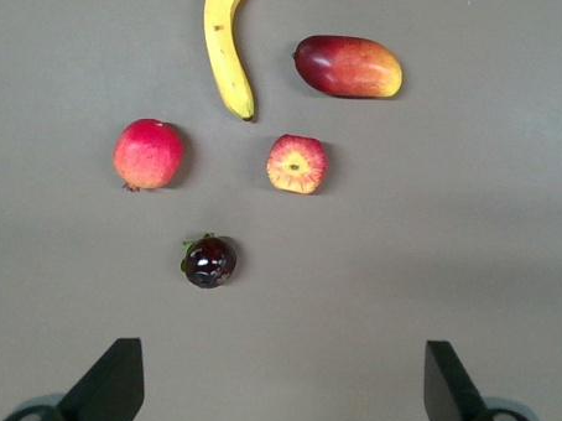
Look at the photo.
the apple at x=297, y=164 aperture needed: 7 centimeters
estimated depth of the banana at x=227, y=30: 54 centimeters
